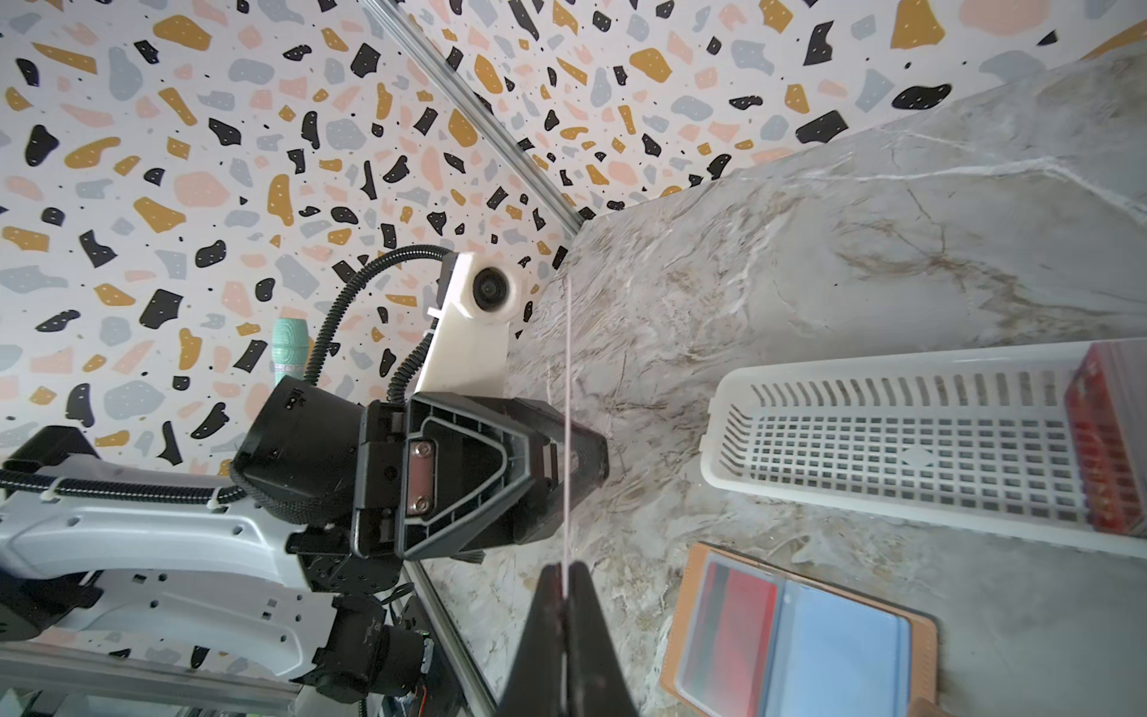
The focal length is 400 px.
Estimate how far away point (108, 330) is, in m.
0.565
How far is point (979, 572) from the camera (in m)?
0.231
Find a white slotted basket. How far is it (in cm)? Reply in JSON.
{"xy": [914, 437], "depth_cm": 28.2}
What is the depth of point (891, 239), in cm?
37.7
